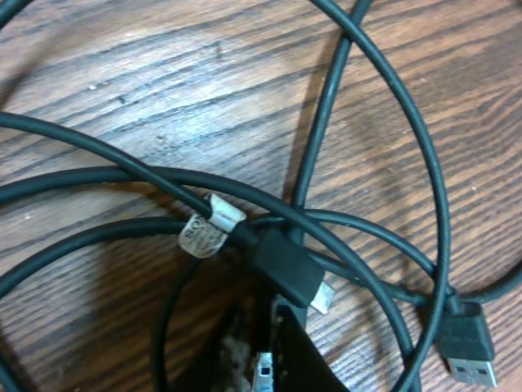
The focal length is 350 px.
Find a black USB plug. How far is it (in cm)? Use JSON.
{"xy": [463, 338], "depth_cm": 11.3}
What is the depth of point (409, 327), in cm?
11.6
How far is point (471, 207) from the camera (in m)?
0.124
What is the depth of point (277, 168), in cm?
10.7
